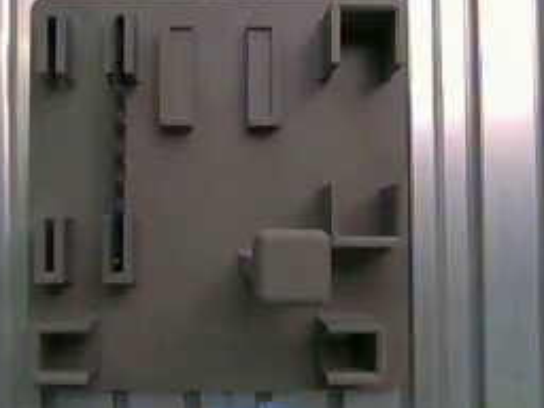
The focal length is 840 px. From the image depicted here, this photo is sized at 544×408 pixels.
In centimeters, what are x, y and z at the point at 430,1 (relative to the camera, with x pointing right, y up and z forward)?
(8.8, 11.3, 48.2)

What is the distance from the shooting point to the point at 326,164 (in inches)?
18.21

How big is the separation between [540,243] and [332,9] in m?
0.175

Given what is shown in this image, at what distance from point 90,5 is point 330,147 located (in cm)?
15.3

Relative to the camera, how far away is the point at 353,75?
46.8 centimetres

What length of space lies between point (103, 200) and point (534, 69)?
0.825ft

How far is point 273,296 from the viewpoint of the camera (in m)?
0.321

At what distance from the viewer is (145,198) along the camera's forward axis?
45.3 centimetres

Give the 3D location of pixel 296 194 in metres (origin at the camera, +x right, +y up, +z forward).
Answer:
(0.013, 0.005, 0.460)

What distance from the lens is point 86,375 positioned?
0.413m

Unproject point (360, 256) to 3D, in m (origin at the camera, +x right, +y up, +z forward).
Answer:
(0.048, -0.029, 0.463)

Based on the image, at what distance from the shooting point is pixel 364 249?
463 millimetres

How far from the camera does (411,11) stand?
0.481m

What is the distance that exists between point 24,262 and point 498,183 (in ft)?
0.874

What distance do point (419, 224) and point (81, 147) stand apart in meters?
0.191

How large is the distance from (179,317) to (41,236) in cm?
8.5

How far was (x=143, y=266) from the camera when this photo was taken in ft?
1.481

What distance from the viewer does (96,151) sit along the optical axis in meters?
0.454
